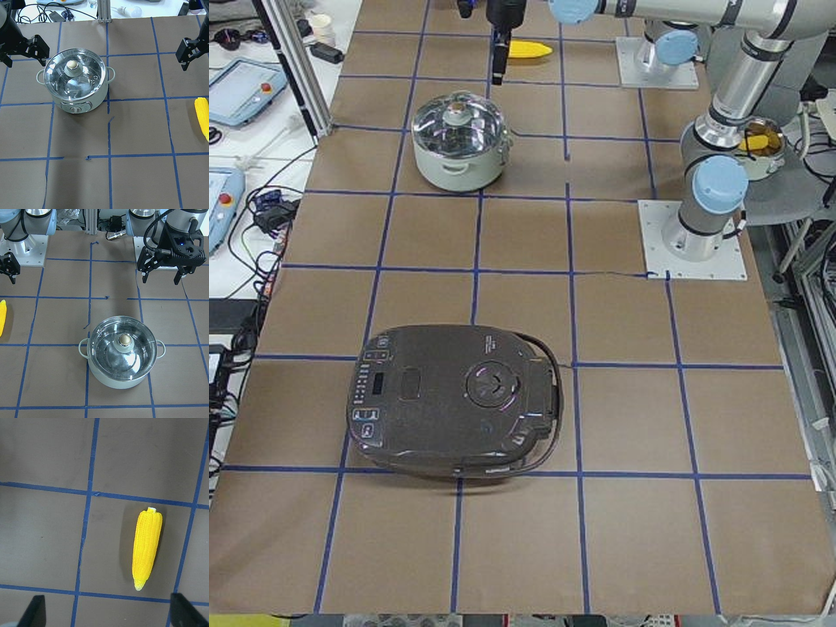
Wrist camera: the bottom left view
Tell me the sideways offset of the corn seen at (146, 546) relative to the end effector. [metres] 0.103 metres right or so.
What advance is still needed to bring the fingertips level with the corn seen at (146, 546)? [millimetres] Approximately 269 millimetres.
